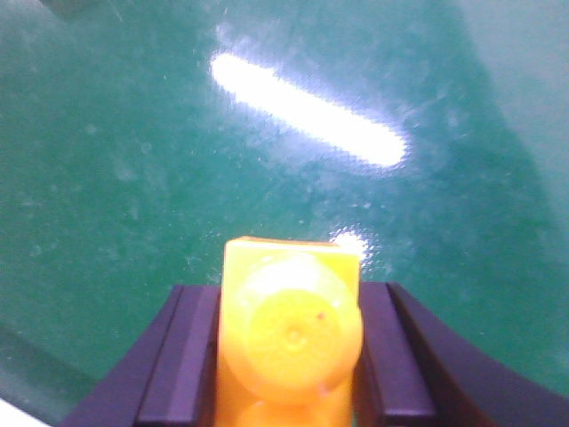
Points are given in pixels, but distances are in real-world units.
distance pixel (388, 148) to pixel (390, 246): 7.9 cm.
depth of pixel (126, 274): 28.5 cm.
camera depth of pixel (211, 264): 29.5 cm.
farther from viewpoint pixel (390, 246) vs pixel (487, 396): Pixel (390, 246).
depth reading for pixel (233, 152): 32.6 cm.
